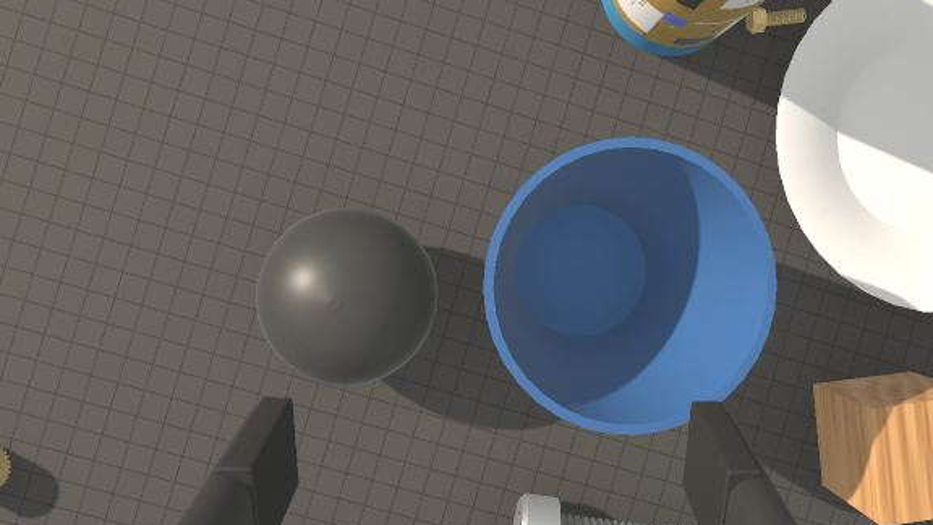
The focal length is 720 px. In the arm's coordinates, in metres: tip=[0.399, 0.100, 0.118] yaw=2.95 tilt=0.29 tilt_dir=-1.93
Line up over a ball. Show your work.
Ball: pixel (345, 297)
Where the gripper would land: (479, 351)
Gap right in the image ~ -0.046 m
Gap up in the image ~ 0.029 m
Image right, in the arm's axes = (cos(yaw), sin(yaw)) = (cos(2.95), sin(2.95)) = (-0.982, 0.190)
Image up, in the arm's axes = (-sin(yaw), cos(yaw)) = (-0.190, -0.982)
Move = gap right * image right + gap up * image up = -0.046 * (-0.982, 0.190) + 0.029 * (-0.190, -0.982) = (0.040, -0.037) m
Goal = tip + move = (0.399, 0.100) + (0.040, -0.037) = (0.439, 0.063) m
Length of the move = sqrt(0.040**2 + (-0.037)**2) = 0.054 m
Lined up to begin with (within 0.02 m)? 0.054 >= 0.02, so no
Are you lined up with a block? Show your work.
Block: pixel (904, 448)
Where the gripper would land: (479, 351)
Gap right in the image ~ 0.164 m
Gap up in the image ~ -0.030 m
Image right, in the arm's axes = (cos(yaw), sin(yaw)) = (cos(2.95), sin(2.95)) = (-0.982, 0.190)
Image up, in the arm's axes = (-sin(yaw), cos(yaw)) = (-0.190, -0.982)
Move = gap right * image right + gap up * image up = 0.164 * (-0.982, 0.190) + (-0.030) * (-0.190, -0.982) = (-0.155, 0.061) m
Goal = tip + move = (0.399, 0.100) + (-0.155, 0.061) = (0.244, 0.161) m
Length of the move = sqrt((-0.155)**2 + 0.061**2) = 0.167 m
Lined up (within 0.02 m)? 0.167 >= 0.02, so no
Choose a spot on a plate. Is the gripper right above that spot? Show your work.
Plate: pixel (919, 133)
Where the gripper would land: (479, 351)
Gap right in the image ~ 0.195 m
Gap up in the image ~ 0.098 m
Image right, in the arm's axes = (cos(yaw), sin(yaw)) = (cos(2.95), sin(2.95)) = (-0.982, 0.190)
Image up, in the arm's axes = (-sin(yaw), cos(yaw)) = (-0.190, -0.982)
Move = gap right * image right + gap up * image up = 0.195 * (-0.982, 0.190) + 0.098 * (-0.190, -0.982) = (-0.210, -0.059) m
Goal = tip + move = (0.399, 0.100) + (-0.210, -0.059) = (0.189, 0.041) m
Length of the move = sqrt((-0.210)**2 + (-0.059)**2) = 0.218 m
Lined up (within 0.02 m)? 0.218 >= 0.02, so no
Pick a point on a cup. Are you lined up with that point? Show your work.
Cup: pixel (629, 285)
Where the gripper would land: (479, 351)
Gap right in the image ~ 0.065 m
Gap up in the image ~ 0.029 m
Image right, in the arm's axes = (cos(yaw), sin(yaw)) = (cos(2.95), sin(2.95)) = (-0.982, 0.190)
Image up, in the arm's axes = (-sin(yaw), cos(yaw)) = (-0.190, -0.982)
Move = gap right * image right + gap up * image up = 0.065 * (-0.982, 0.190) + 0.029 * (-0.190, -0.982) = (-0.069, -0.016) m
Goal = tip + move = (0.399, 0.100) + (-0.069, -0.016) = (0.330, 0.084) m
Length of the move = sqrt((-0.069)**2 + (-0.016)**2) = 0.071 m
Lined up (within 0.02 m)? 0.071 >= 0.02, so no
